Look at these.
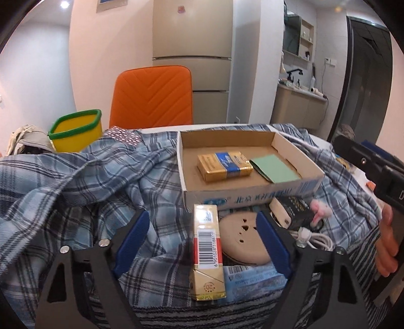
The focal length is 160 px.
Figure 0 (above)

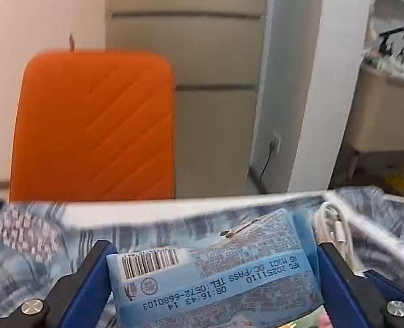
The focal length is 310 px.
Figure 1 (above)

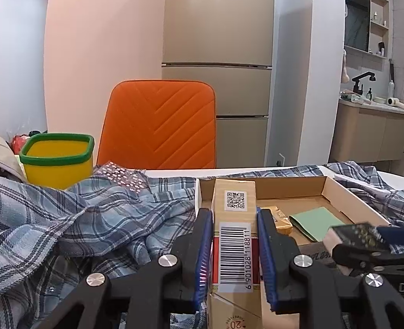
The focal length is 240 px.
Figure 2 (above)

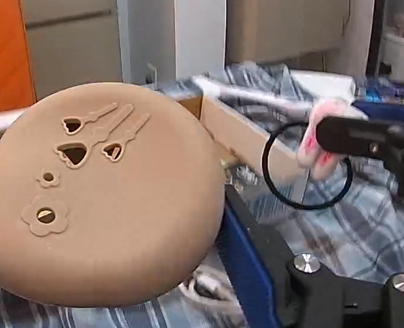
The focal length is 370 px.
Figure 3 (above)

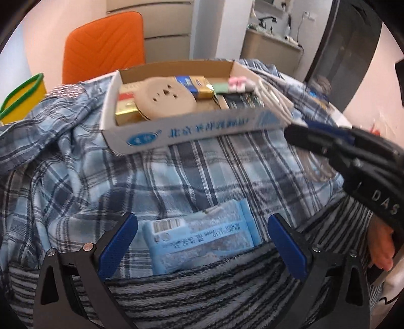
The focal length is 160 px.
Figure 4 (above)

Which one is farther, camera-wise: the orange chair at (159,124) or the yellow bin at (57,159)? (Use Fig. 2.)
orange chair
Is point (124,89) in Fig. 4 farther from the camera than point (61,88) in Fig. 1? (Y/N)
N
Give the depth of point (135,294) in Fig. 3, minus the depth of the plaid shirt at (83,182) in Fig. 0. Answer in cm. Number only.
-5.9
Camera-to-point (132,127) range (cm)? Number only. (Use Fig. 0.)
60.5
